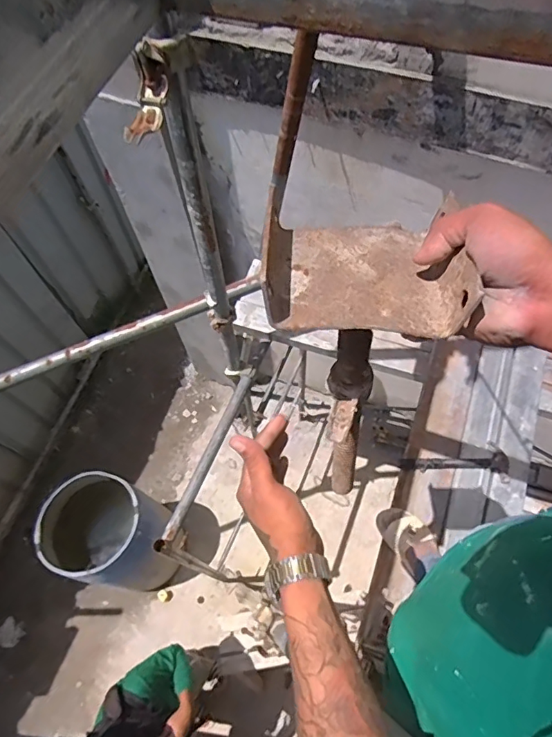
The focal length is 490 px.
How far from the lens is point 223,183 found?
2100mm

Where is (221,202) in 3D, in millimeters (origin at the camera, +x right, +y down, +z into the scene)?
(-246, -750, 2202)

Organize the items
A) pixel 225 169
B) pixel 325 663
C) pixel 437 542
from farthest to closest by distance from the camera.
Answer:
pixel 225 169
pixel 437 542
pixel 325 663

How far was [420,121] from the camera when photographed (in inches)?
59.50

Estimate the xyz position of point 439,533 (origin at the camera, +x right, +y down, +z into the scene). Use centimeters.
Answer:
(47.8, 48.2, 142.0)

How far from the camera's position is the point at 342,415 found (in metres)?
0.483

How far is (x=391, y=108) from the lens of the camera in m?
1.512

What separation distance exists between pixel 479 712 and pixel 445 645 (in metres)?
0.070

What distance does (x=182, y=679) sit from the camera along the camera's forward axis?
197.8 cm

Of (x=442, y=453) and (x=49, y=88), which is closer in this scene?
(x=49, y=88)

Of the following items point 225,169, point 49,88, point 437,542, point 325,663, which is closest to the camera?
point 49,88

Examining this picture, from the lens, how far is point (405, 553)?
4.408ft

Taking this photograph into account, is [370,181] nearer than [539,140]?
No

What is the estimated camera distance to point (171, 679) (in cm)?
194.7

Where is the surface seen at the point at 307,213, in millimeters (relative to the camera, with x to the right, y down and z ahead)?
(128, -628, 1977)

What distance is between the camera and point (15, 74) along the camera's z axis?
27.9 cm

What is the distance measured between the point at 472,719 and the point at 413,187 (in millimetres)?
1717

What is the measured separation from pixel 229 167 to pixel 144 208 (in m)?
0.490

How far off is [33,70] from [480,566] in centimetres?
47.9

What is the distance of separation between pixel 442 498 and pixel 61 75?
1446mm

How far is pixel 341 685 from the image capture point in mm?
366

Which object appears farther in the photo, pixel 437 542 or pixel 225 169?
pixel 225 169

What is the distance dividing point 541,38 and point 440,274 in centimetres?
16.5
